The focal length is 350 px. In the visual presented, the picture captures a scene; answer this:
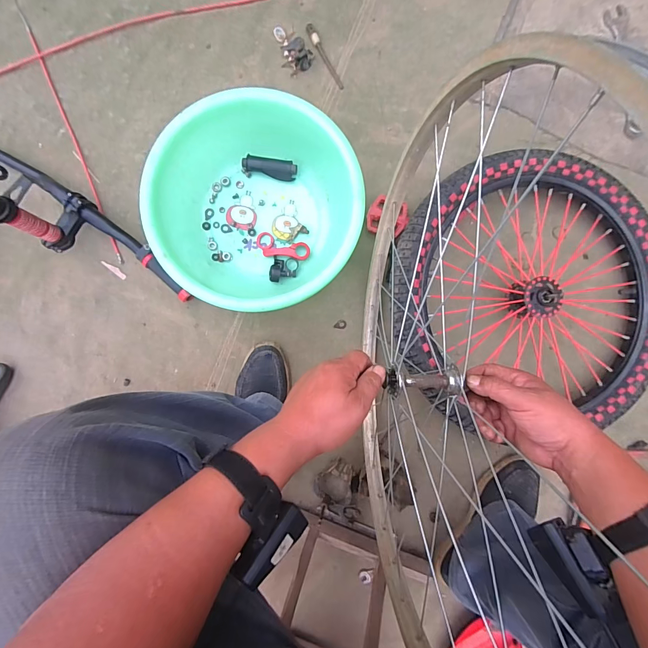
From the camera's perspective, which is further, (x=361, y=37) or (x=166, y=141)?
(x=361, y=37)

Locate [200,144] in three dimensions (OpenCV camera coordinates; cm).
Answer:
(-21.1, -30.7, 60.4)

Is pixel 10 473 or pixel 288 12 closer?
pixel 10 473

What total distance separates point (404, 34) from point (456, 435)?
2.511 feet

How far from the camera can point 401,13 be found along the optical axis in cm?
68.3

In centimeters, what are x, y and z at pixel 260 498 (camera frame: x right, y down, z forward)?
(-5.0, 13.6, 27.5)

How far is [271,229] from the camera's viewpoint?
2.254ft

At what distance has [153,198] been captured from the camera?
1.861 ft

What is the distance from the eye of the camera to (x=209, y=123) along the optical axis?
0.588 m

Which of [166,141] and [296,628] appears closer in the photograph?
[166,141]

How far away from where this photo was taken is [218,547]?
248 mm

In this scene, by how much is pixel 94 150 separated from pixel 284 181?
0.387 meters

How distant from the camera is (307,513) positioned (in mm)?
692

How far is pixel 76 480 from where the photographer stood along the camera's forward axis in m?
0.251

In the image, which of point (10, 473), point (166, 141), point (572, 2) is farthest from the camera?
point (572, 2)

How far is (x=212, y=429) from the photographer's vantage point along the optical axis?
18.55 inches

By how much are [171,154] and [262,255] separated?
22.3cm

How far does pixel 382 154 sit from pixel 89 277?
24.58 inches

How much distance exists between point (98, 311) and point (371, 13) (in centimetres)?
79.3

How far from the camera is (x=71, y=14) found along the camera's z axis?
0.693 meters

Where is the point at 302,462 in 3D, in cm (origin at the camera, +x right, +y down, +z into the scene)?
(-1.9, 12.2, 31.1)

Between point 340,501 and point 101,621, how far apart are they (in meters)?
0.523

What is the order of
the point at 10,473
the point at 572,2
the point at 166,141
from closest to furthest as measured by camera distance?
the point at 10,473, the point at 166,141, the point at 572,2
